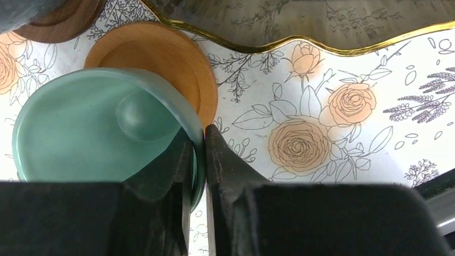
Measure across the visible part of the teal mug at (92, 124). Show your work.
Physical size ≈ 8.2 cm
Edges: (15, 124), (201, 126)
Size in pixels = √((201 - 15)² + (126 - 124)²) = 186 px
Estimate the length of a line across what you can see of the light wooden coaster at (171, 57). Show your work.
Physical size ≈ 7.9 cm
Edges: (104, 35), (217, 93)
Size in pixels = √((217 - 104)² + (93 - 35)²) = 127 px
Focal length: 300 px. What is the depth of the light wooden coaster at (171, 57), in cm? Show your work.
Distance = focal length × physical size / size in pixels = 300 × 7.9 / 127 = 18.7 cm
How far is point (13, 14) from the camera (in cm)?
13.1
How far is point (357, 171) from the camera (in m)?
0.189
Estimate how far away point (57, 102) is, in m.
0.139
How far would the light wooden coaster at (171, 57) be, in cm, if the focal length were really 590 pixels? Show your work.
Distance = focal length × physical size / size in pixels = 590 × 7.9 / 127 = 36.7 cm
